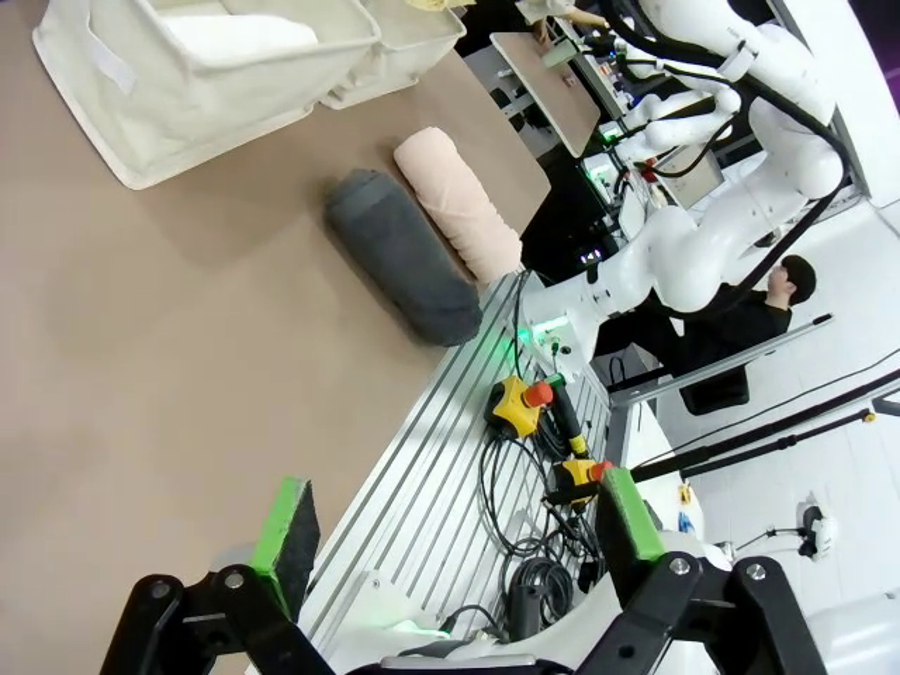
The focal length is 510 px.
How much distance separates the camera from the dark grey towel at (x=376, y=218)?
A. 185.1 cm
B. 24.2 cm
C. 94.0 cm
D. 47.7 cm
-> D
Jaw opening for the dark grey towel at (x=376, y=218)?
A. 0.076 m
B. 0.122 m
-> A
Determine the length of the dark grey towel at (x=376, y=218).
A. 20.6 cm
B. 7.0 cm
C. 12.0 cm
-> A
